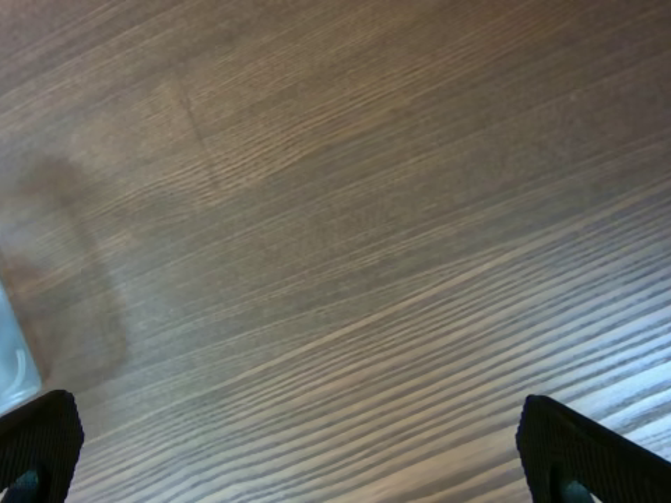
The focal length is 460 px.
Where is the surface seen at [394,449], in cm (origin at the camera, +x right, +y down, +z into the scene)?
(4.0, 13.6, 31.6)

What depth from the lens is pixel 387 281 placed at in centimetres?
31.7

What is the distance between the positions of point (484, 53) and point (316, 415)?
275mm

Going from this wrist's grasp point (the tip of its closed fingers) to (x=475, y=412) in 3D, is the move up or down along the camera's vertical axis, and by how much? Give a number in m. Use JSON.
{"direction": "down", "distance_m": 0.075}

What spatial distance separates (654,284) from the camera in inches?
12.26

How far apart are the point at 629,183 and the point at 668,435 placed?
0.544ft

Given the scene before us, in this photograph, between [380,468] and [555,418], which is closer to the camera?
[555,418]

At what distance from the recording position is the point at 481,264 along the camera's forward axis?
1.033ft

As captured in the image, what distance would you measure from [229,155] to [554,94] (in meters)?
0.23

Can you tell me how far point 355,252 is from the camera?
0.32 m

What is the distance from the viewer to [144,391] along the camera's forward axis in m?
0.32

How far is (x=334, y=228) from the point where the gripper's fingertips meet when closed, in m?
0.23

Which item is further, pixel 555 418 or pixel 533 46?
pixel 533 46

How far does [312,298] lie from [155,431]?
15.1cm

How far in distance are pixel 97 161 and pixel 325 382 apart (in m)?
0.23

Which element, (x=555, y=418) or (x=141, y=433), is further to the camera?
(x=141, y=433)

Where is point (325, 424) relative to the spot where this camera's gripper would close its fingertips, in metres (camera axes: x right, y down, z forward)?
(0.000, 0.086, 0.223)

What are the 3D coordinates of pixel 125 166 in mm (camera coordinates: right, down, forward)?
(-156, -63, 323)

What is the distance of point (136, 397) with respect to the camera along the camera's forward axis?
1.056 feet

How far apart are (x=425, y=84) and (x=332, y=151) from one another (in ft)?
0.26

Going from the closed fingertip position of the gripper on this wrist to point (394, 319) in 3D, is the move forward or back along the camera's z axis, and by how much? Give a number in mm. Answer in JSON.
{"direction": "forward", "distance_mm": 222}

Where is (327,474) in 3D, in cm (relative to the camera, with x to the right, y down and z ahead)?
(-0.6, 15.6, 31.7)

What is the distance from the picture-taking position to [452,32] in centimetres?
31.6

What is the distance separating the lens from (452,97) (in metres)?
0.32

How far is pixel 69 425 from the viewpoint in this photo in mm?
87
